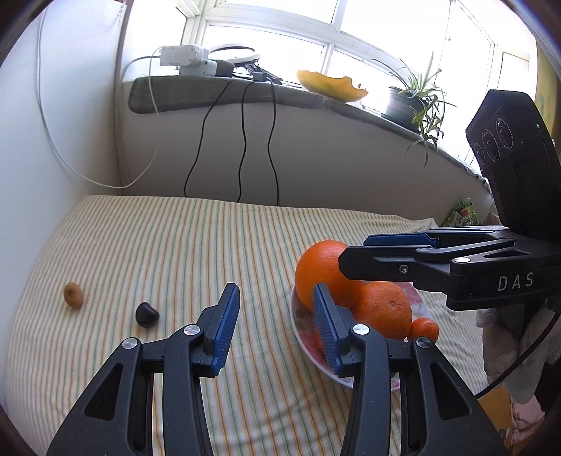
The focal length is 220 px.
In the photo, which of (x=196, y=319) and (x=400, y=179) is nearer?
(x=196, y=319)

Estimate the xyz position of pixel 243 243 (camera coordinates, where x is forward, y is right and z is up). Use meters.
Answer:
(0.279, -0.043, -0.016)

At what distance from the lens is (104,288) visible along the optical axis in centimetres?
17.5

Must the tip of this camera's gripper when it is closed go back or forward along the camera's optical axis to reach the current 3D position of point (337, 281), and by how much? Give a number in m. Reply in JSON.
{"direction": "forward", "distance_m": 0.036}

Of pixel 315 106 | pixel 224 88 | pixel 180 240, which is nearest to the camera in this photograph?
pixel 180 240

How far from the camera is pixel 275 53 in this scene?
0.856 metres

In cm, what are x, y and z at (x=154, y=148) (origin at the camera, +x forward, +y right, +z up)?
(38.6, -26.4, 18.0)

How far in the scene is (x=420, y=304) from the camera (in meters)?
0.214

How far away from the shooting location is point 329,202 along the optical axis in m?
0.573

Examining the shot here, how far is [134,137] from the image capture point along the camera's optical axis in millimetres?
362

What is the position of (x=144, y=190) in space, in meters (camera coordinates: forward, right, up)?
(0.439, -0.316, 0.099)

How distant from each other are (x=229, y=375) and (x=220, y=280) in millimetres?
106

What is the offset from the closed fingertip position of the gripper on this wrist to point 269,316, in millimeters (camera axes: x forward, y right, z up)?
(78, -7, -52)

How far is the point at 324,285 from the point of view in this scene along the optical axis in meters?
0.110

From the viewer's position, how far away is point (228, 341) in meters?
0.087

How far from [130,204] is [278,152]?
321mm

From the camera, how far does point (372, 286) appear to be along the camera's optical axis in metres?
0.190

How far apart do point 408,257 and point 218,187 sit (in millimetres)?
440

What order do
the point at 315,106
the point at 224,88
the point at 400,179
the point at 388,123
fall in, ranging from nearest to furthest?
the point at 224,88
the point at 315,106
the point at 388,123
the point at 400,179

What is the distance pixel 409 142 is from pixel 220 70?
518 mm

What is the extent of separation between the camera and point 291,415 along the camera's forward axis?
131 millimetres

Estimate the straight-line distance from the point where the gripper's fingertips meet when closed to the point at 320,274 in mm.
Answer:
53

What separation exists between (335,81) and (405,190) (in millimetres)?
402

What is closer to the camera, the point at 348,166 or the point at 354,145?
the point at 354,145

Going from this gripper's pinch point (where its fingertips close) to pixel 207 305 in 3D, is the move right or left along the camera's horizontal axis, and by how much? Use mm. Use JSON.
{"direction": "left", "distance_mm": 70}

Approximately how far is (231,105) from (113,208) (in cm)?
28.7

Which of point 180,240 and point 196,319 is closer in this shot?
point 196,319
